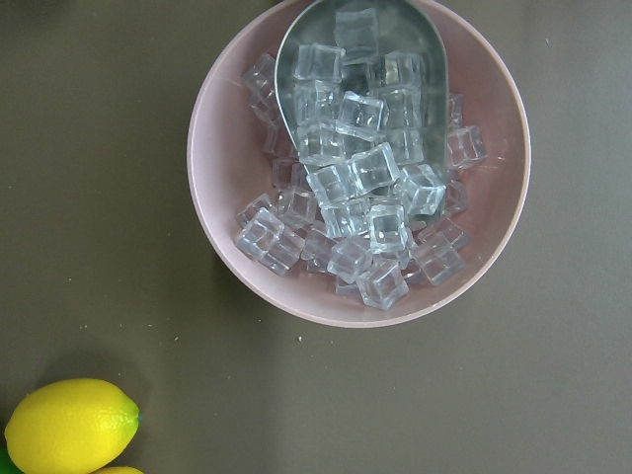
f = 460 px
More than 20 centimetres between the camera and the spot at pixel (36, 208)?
Yes

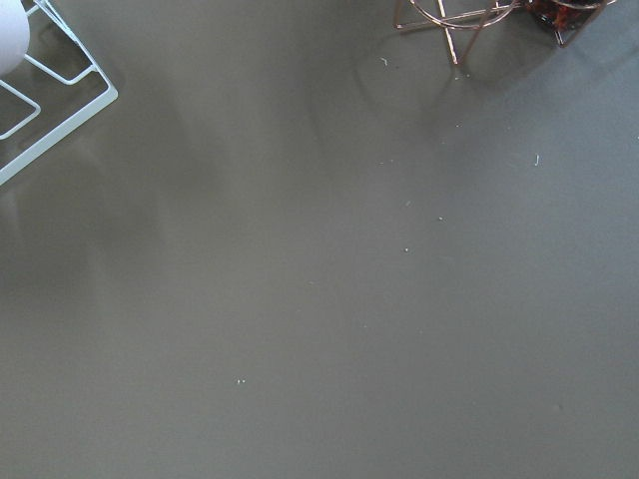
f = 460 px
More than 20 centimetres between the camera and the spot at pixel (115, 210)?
Yes

